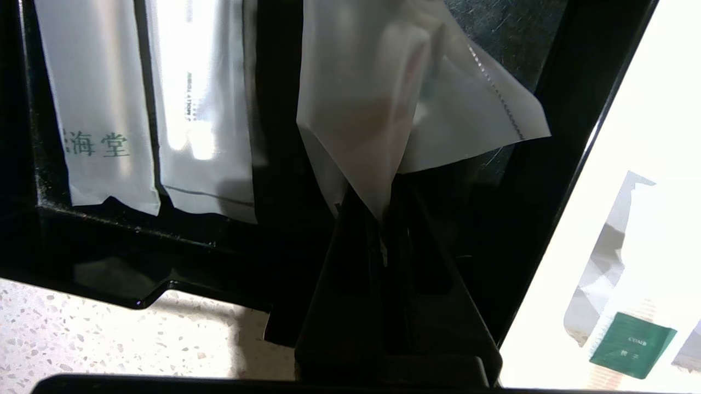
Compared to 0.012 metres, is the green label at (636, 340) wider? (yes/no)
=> yes
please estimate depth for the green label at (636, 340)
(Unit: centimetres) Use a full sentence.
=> The green label at (636, 340) has a depth from the camera of 16.4 centimetres.
